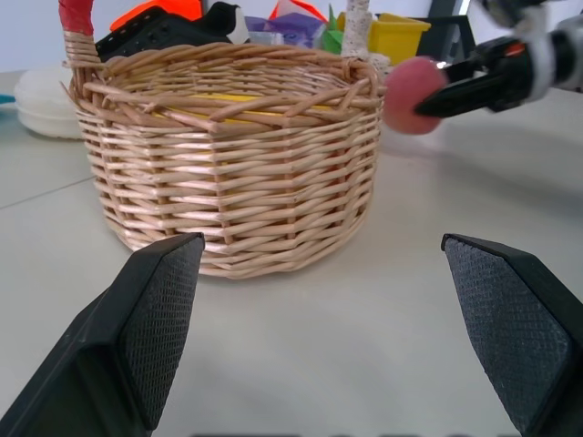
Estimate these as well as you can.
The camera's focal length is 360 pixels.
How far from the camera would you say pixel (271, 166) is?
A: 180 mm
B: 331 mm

A

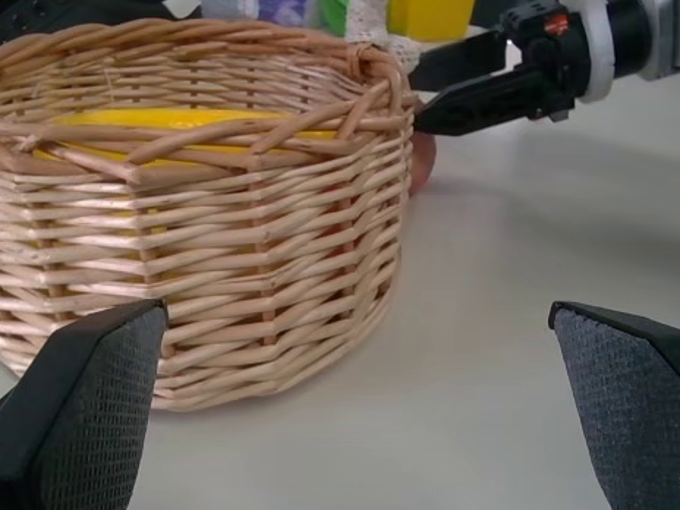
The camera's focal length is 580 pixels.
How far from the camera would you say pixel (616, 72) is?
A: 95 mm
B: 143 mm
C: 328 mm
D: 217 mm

C

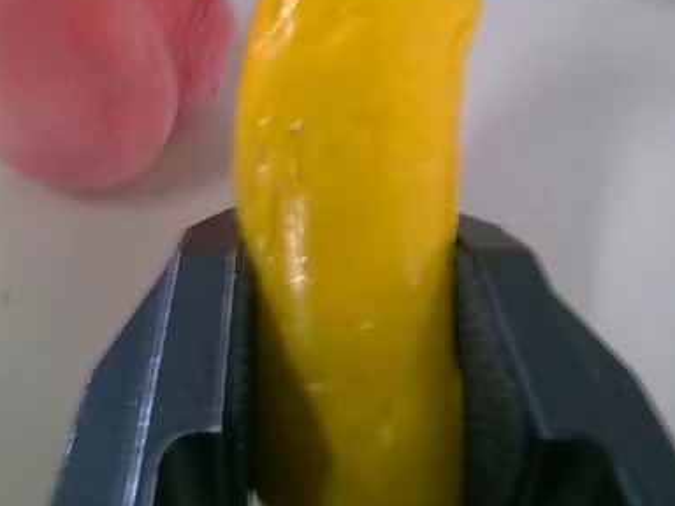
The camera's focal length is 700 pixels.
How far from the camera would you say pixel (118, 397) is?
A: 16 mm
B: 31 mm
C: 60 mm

C

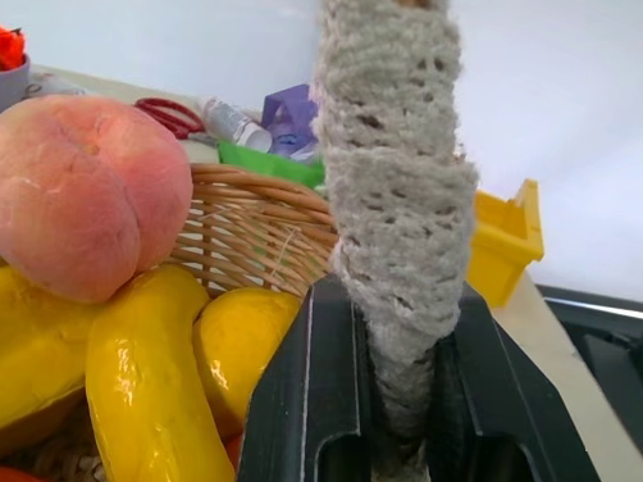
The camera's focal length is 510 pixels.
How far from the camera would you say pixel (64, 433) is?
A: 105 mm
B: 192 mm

B

